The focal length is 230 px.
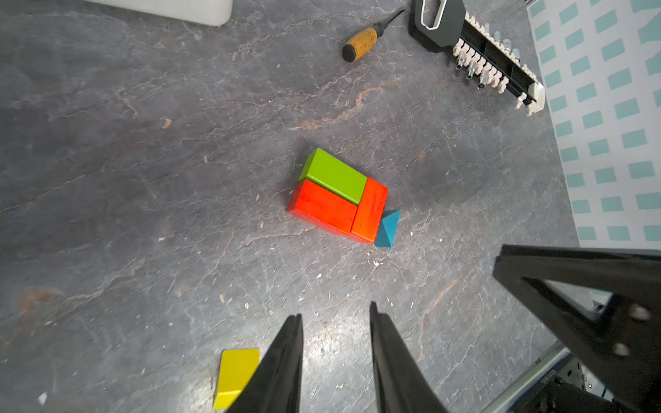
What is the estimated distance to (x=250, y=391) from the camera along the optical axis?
6.1cm

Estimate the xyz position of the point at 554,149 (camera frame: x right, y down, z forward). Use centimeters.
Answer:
(48.2, -10.5, 50.2)

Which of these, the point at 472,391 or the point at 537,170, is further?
the point at 537,170

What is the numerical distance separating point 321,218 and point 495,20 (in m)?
0.557

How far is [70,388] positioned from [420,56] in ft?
1.575

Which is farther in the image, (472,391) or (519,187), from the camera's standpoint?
(519,187)

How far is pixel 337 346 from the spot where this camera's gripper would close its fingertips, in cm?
16.2

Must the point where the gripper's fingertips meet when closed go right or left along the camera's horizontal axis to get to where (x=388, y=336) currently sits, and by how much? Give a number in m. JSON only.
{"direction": "right", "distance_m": 0.019}

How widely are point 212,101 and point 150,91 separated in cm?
4.6

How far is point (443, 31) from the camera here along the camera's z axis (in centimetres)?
34.6

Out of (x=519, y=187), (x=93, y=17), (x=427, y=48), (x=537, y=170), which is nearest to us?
(x=93, y=17)

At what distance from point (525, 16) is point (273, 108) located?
2.186 feet

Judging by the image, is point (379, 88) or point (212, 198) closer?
point (212, 198)

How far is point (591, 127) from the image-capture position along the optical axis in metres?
0.520

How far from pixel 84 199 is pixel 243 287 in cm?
12.9

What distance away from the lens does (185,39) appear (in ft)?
0.684

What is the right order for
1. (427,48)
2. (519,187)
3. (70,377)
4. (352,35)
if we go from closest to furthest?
(70,377) → (352,35) → (427,48) → (519,187)

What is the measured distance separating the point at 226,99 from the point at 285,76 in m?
0.067

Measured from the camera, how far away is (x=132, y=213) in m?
0.176

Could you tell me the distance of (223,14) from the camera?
0.690ft

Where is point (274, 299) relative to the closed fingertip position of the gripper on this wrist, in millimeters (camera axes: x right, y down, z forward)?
(-54, 35, 117)

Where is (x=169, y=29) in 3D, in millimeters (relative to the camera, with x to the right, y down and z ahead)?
(-145, -142, 204)

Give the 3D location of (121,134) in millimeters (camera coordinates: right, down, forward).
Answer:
(-166, -49, 180)

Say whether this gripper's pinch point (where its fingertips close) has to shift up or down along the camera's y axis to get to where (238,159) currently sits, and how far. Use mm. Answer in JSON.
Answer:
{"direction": "up", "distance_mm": 86}

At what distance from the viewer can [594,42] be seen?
0.506 meters

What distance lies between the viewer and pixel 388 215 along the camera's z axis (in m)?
0.245

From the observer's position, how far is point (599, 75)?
50.4cm
